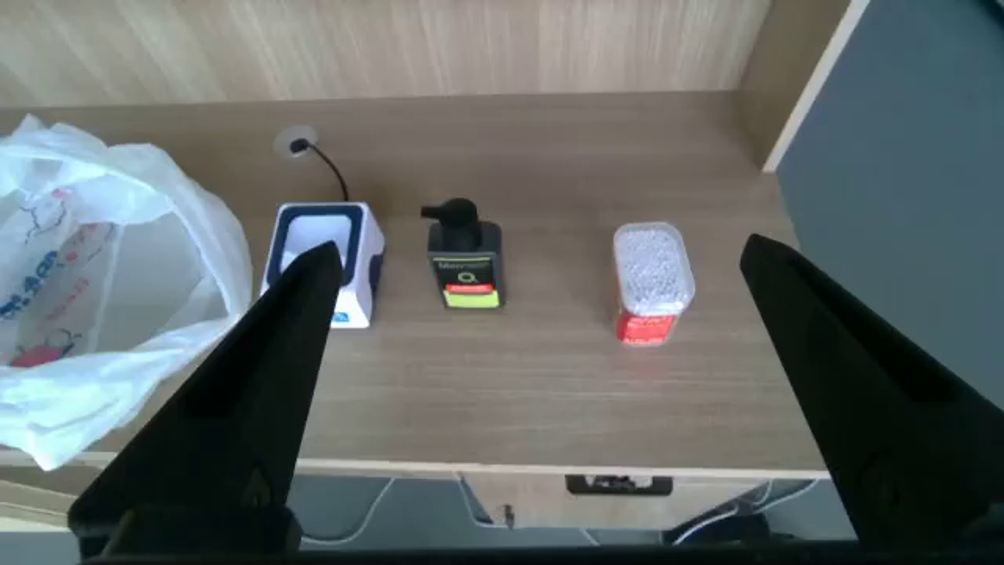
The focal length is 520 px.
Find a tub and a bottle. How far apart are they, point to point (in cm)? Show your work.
Tub: pixel (651, 281), depth ≈ 43.4 cm
Bottle: pixel (466, 259), depth ≈ 42.5 cm
Gap across the image ≈ 15.7 cm
Depth gap = 43.4 − 42.5 = 0.9 cm
Straight-line distance = √(gap across the image² + depth gap²) = √(15.7² + 0.9²) = 15.7 cm
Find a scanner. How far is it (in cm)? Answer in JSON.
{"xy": [358, 289], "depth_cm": 46.8}
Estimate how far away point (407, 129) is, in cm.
66.5
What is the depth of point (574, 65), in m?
0.641
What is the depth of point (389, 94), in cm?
68.7
